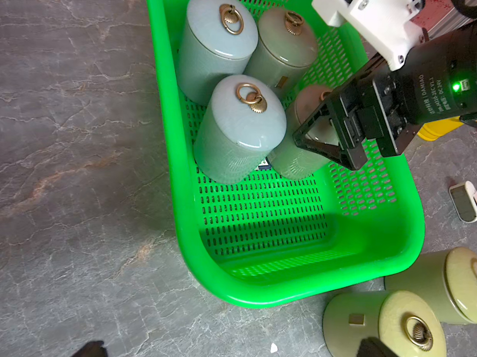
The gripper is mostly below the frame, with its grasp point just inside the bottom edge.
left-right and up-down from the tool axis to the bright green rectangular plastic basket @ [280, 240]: Right: 0.060 m; down: 0.094 m.
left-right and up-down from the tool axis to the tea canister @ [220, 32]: Left: 0.011 m; up: 0.114 m.
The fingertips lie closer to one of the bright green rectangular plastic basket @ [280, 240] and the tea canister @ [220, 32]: the bright green rectangular plastic basket.
